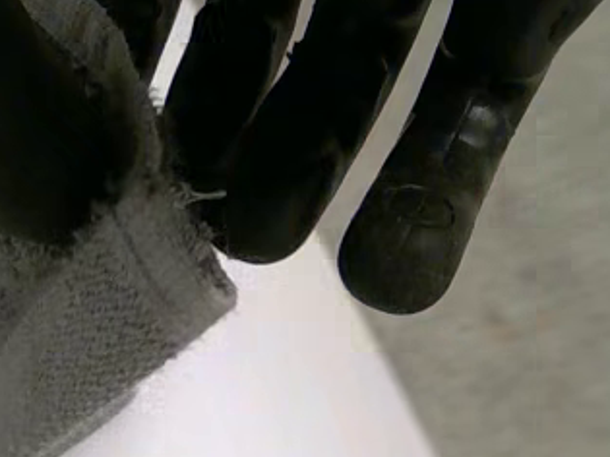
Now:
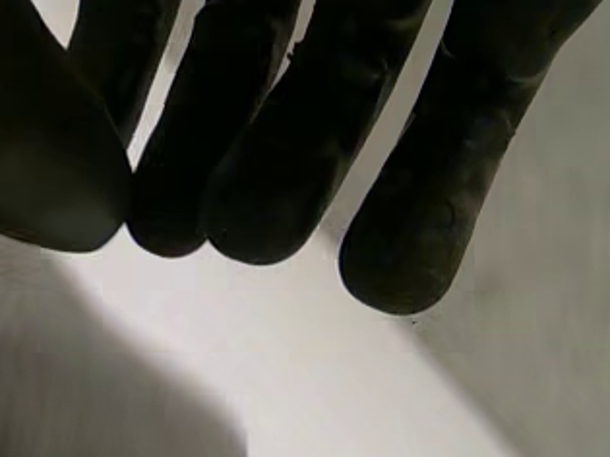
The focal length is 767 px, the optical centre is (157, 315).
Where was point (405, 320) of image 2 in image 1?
hidden
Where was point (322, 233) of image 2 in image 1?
hidden
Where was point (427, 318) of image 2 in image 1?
hidden
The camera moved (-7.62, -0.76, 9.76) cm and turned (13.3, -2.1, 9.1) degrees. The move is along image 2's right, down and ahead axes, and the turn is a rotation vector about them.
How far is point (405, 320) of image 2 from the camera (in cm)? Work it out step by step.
Match in image 1: hidden, so can't triangulate
Depth ≈ 63.9 cm
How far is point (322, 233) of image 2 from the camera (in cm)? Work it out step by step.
Match in image 1: hidden, so can't triangulate
Depth ≈ 65.5 cm
